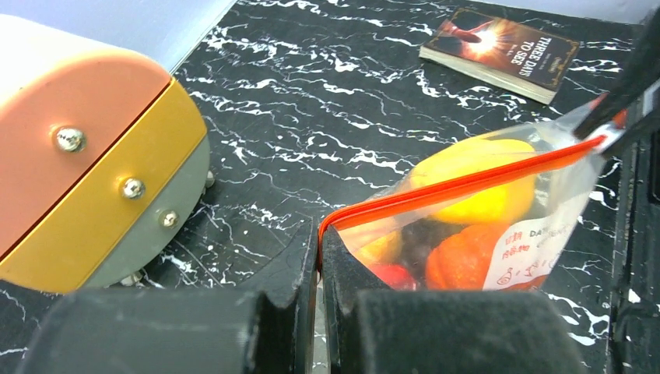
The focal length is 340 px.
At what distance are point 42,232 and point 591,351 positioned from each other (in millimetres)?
515

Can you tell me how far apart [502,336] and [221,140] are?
1.703 ft

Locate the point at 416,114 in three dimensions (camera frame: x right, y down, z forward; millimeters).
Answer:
(136, -113, 498)

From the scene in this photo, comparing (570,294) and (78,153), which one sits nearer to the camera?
(78,153)

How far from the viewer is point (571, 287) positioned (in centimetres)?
36.2

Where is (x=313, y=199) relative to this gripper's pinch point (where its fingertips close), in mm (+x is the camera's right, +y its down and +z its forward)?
(-12, -6, 298)

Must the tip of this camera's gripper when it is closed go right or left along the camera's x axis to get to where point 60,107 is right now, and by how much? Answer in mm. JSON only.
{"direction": "left", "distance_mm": 199}

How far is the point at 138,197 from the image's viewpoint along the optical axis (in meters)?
0.32

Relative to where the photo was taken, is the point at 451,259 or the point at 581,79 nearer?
the point at 451,259

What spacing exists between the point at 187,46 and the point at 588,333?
73.0 cm

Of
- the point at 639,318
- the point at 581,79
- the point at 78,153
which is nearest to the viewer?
the point at 78,153

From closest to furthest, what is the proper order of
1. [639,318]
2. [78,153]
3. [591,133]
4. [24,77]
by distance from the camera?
[591,133]
[24,77]
[78,153]
[639,318]

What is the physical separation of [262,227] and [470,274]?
290mm

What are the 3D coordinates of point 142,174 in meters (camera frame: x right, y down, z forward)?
(-0.180, -0.016, 0.333)

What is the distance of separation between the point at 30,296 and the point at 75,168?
0.27 meters

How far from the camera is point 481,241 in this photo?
0.631 ft

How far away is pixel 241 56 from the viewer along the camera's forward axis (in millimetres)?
602

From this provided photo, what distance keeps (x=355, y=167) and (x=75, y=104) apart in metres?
0.32

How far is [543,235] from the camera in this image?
193 millimetres

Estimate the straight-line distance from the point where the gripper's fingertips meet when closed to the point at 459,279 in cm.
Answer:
10.2

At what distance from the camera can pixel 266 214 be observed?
1.454 ft

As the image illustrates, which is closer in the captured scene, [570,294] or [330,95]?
[570,294]

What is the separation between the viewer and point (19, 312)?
0.41 meters

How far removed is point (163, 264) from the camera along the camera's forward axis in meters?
0.42

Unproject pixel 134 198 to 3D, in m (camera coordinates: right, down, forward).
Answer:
(-0.182, 0.008, 0.320)

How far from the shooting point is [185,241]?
17.18 inches

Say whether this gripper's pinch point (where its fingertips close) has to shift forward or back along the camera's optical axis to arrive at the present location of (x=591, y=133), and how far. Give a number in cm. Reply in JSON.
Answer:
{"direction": "forward", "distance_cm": 2.2}
